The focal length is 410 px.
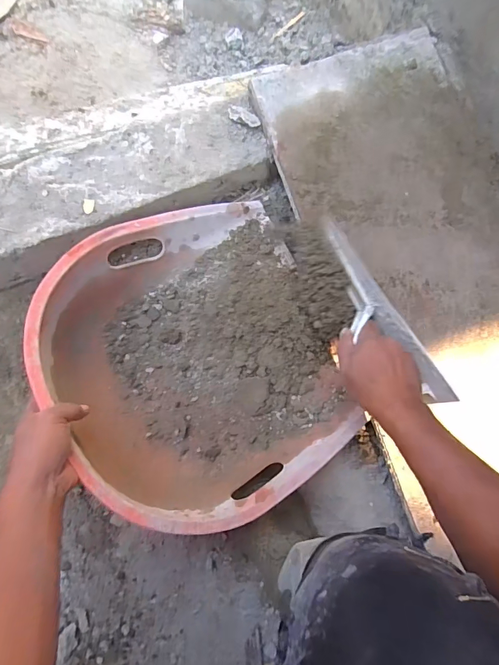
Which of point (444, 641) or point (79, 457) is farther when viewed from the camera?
point (79, 457)

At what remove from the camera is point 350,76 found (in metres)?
0.636

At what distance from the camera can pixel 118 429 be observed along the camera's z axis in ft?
1.936

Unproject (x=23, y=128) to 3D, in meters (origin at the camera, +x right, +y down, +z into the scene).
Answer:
(-0.425, -0.384, 0.764)

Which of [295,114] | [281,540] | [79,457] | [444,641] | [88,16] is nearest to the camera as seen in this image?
[444,641]

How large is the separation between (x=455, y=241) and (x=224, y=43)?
2.349ft

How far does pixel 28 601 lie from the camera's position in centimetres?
32.7

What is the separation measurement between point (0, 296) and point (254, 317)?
41.8 centimetres

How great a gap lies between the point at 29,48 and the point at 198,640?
125.0 centimetres

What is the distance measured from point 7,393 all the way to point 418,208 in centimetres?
69.8

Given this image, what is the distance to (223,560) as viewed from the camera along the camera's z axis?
2.092 feet

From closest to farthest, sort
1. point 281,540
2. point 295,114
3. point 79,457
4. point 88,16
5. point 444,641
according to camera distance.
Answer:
point 444,641, point 79,457, point 281,540, point 295,114, point 88,16

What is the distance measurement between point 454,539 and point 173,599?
0.449m

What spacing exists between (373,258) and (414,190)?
0.127 m

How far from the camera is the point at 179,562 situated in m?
0.639

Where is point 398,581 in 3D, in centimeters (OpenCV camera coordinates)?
(7.5, 12.6, 20.5)

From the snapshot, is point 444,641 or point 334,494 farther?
point 334,494

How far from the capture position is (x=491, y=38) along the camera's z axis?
1.867ft

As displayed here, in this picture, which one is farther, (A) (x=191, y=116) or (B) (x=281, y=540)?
(A) (x=191, y=116)

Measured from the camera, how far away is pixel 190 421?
621 millimetres

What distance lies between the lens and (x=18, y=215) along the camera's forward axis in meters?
0.598

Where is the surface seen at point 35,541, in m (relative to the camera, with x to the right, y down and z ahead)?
(-0.191, 0.187, 0.363)

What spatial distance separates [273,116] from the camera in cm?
61.9
